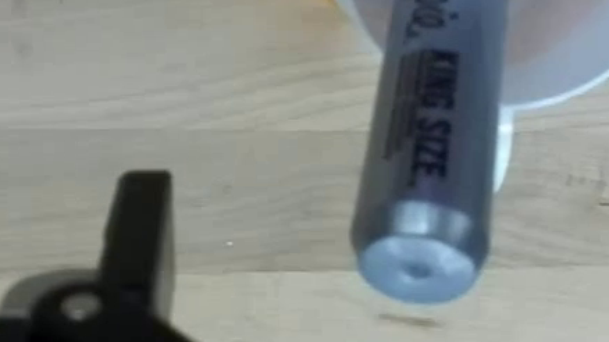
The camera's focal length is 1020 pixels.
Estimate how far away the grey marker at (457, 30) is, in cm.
16.9
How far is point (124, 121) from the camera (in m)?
0.269
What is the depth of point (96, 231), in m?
0.276
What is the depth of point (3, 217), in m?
0.270
